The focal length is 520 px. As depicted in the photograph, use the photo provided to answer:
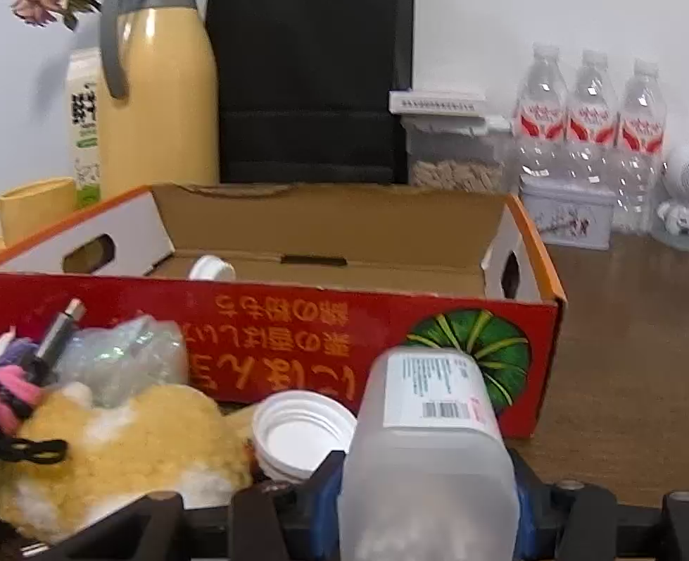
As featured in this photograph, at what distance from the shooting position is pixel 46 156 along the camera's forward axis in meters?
0.845

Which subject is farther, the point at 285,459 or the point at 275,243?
the point at 275,243

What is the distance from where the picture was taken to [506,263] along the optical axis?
341 mm

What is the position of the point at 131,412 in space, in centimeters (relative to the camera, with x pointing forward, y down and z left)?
(15.3, 4.0, 6.9)

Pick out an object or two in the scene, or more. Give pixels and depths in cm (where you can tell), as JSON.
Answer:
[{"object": "red cardboard box", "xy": [253, 323], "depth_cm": 22.6}, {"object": "clear plastic container", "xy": [429, 463]}, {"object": "white lid", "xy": [302, 435], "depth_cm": 18.5}, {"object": "black paper bag", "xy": [309, 61], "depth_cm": 56.4}, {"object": "yellow plush toy", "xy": [141, 450], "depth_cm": 14.0}]

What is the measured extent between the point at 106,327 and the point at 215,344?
0.062m

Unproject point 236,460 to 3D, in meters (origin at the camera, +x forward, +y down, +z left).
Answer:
(0.156, 0.055, 0.035)

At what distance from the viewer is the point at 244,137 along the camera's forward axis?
24.18 inches

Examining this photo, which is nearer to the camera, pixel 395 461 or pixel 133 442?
pixel 395 461

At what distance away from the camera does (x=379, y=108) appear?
55.1 centimetres

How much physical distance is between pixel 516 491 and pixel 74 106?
0.679 meters

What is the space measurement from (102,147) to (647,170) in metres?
0.619

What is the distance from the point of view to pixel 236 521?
0.080 metres

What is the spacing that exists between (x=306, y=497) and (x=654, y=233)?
630 mm

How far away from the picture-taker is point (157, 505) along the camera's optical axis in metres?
0.086

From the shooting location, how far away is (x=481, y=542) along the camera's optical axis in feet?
0.296

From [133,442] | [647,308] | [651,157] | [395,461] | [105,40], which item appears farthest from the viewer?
[651,157]

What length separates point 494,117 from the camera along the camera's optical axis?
50.6 centimetres
